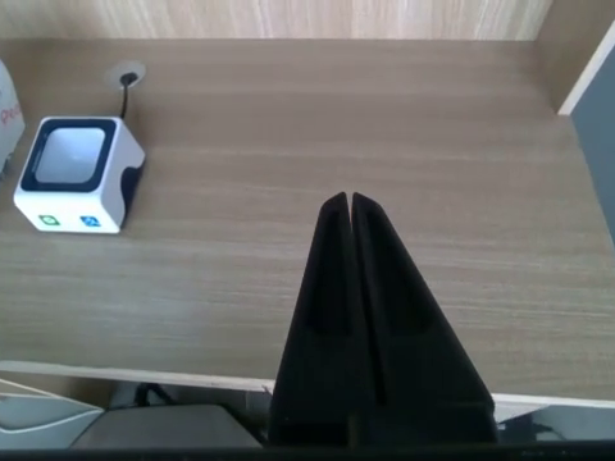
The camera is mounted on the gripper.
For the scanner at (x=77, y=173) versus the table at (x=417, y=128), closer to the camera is the scanner.
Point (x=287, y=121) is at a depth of 515 mm.
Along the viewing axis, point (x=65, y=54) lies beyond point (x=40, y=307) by 200 mm.
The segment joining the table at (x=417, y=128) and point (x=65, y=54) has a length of 512 mm.
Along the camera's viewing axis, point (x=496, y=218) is 436 mm out.
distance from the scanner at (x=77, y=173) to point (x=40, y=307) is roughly 137 mm
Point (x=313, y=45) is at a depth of 586 mm.
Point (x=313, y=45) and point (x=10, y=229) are 442 mm apart.
